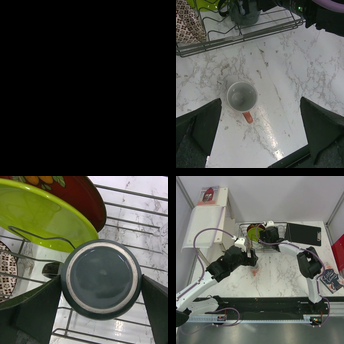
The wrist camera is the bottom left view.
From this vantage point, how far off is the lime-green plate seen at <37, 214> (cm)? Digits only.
14.6
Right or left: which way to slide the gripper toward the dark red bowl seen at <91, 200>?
left
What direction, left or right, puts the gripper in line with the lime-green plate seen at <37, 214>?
left
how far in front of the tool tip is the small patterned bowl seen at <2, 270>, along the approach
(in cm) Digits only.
4.6
